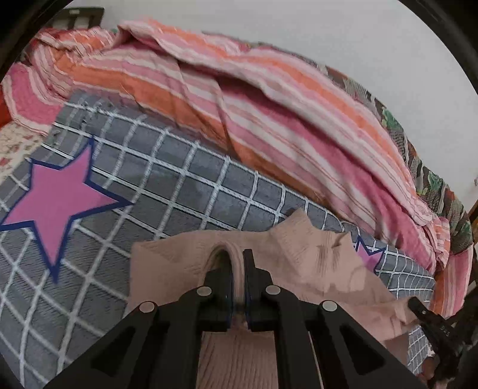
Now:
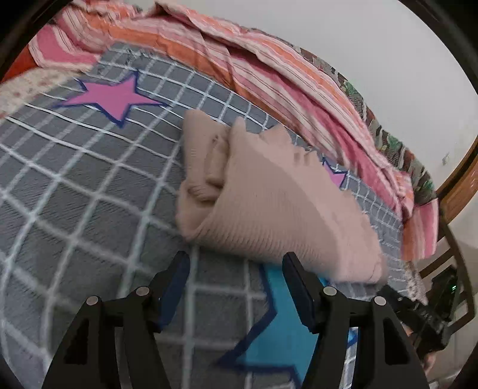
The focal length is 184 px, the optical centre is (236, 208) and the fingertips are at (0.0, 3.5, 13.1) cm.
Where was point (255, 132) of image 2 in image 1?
[263, 229]
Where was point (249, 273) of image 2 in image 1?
out of view
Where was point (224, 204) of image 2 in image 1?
out of view
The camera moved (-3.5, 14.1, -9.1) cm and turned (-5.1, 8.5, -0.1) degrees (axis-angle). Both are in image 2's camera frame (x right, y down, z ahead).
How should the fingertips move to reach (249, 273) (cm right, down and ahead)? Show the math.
In image 1: out of view, so can't triangulate
Estimated depth ≈ 13.6 cm
Right of the camera ≈ 1.0 cm
Down from the camera ≈ 5.1 cm
From the fingertips = (right, down, depth) − fingertips = (1.0, 5.1, 13.6) − (0.0, 3.5, 13.1) = (1.0, 1.6, 0.5) cm
Between the fingers? maybe
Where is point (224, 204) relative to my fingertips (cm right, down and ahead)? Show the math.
In image 1: out of view, so can't triangulate
Estimated depth ≈ 12.2 cm
Right of the camera = (x − centre x) × depth / focal length = (224 − 236) × 12.2 / 184 = -0.8 cm
Down from the camera = (y − centre y) × depth / focal length = (204 − 208) × 12.2 / 184 = -0.3 cm
From the fingertips = (right, down, depth) − fingertips = (-0.8, -0.3, 12.2) − (0.0, 3.5, 13.1) = (-0.8, -3.8, -0.9) cm
Between the fingers? no
